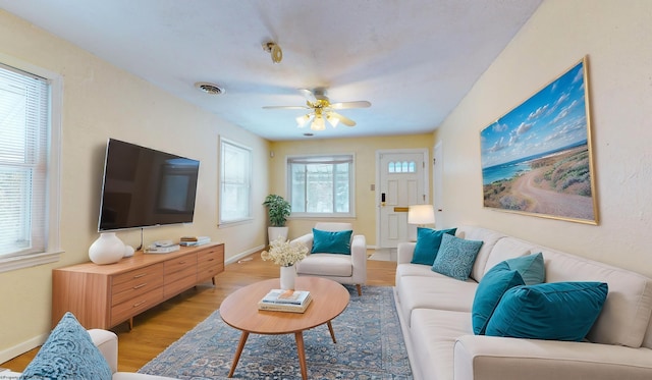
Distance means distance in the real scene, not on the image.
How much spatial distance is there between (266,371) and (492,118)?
112 inches

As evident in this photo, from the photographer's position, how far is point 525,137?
2.08 m

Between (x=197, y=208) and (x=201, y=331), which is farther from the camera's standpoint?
(x=197, y=208)

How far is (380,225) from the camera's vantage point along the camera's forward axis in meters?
5.93

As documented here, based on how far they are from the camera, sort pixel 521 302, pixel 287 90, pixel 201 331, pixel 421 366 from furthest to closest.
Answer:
pixel 287 90 > pixel 201 331 > pixel 421 366 > pixel 521 302

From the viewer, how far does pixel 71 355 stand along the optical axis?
2.58ft

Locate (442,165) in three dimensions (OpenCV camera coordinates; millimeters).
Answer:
(1997, -419, 4875)

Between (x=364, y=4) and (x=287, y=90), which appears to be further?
(x=287, y=90)

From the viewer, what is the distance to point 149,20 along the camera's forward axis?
210 cm

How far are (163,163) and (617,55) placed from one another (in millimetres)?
3697

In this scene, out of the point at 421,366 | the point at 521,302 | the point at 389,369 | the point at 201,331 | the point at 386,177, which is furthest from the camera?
the point at 386,177

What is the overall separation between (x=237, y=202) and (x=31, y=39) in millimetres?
3393

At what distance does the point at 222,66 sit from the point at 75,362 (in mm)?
2650

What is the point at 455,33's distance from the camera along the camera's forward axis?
2.24 m

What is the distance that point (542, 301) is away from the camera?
1056 millimetres

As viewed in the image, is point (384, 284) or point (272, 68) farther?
point (384, 284)

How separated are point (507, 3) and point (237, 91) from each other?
9.00ft

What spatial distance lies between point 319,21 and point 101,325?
9.14ft

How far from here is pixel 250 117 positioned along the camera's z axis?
4.52 meters

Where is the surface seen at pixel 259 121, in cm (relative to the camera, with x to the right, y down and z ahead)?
(-111, -114, 475)

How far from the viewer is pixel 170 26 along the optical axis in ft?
7.14

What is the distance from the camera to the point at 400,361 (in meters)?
1.94

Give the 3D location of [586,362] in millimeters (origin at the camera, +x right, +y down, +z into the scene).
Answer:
(856, 566, 937)
